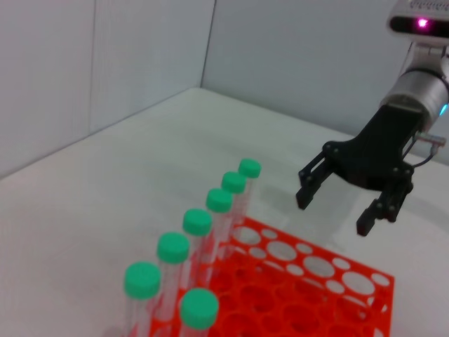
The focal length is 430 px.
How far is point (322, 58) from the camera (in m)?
0.847
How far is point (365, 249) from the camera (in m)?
0.529
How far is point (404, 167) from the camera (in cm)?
42.1
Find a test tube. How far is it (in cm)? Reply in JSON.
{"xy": [200, 302], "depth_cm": 23.7}
